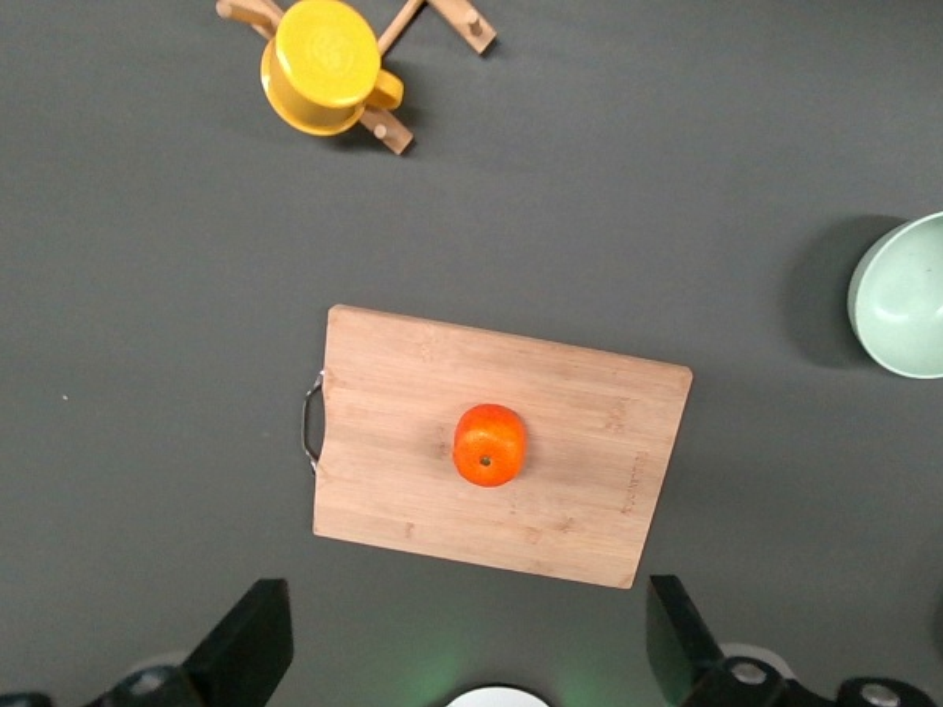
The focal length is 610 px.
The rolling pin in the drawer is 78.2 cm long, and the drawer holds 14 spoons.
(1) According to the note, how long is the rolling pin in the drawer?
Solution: The rolling pin is 78.2 cm long.
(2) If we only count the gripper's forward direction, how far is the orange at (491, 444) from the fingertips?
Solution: 34.6 centimetres
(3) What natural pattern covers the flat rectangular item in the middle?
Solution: Light wood grain
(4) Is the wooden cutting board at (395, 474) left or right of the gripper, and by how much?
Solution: left by 10.1 centimetres
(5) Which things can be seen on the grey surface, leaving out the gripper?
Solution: There is an orange fruit on a cutting board, a yellow mug on a wooden rack, a pale green bowl and part of a white rounded object.
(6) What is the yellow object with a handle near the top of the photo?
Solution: Mug
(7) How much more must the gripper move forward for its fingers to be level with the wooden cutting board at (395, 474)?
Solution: 42.4 centimetres
